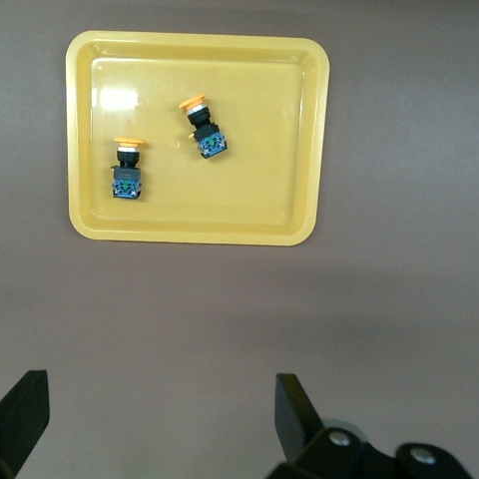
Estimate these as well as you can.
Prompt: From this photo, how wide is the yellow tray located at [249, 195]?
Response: 335 millimetres.

